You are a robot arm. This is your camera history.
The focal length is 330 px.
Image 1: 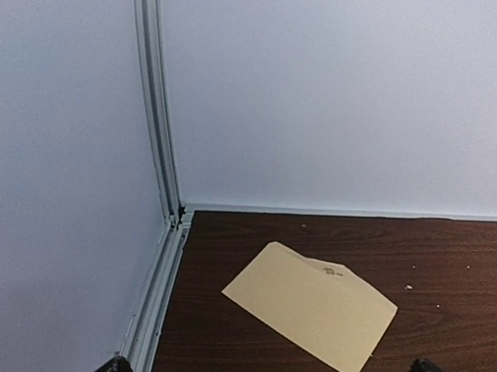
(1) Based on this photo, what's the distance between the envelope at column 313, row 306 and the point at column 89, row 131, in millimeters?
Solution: roughly 358mm
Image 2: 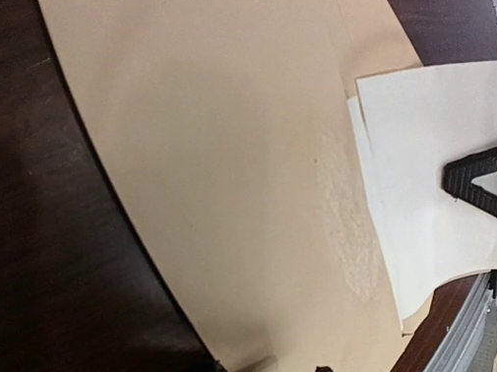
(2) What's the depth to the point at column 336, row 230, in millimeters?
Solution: roughly 116mm
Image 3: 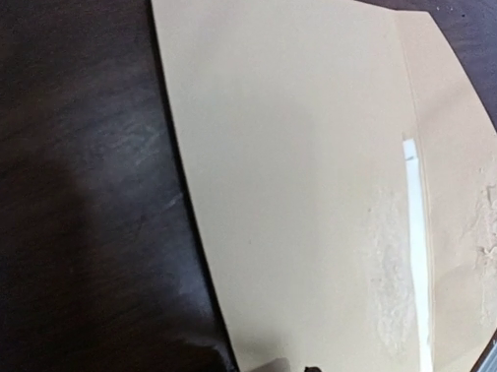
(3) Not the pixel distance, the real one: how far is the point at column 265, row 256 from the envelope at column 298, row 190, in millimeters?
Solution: roughly 23mm
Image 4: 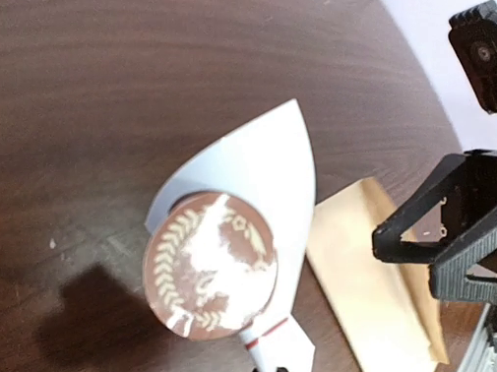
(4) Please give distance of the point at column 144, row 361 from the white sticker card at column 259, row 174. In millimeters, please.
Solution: roughly 121mm
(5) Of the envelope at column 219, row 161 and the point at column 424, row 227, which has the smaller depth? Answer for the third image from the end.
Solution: the envelope at column 219, row 161
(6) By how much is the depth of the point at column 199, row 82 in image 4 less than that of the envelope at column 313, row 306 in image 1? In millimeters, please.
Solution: 190mm
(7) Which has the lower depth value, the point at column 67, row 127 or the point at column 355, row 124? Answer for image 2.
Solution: the point at column 67, row 127
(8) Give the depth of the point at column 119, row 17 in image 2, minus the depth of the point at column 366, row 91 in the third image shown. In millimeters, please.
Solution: -48mm
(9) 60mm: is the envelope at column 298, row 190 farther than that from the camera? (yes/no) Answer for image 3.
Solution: yes
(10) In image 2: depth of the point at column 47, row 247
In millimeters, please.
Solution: roughly 63mm
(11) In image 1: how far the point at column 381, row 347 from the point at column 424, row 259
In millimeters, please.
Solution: roughly 201mm
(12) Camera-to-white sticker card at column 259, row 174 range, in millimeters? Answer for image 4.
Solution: roughly 82mm
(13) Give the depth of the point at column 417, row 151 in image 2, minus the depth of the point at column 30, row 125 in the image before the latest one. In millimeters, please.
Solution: 77mm
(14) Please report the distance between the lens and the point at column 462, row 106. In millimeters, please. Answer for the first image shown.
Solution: roughly 497mm
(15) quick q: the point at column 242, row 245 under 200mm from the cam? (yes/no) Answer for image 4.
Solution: yes
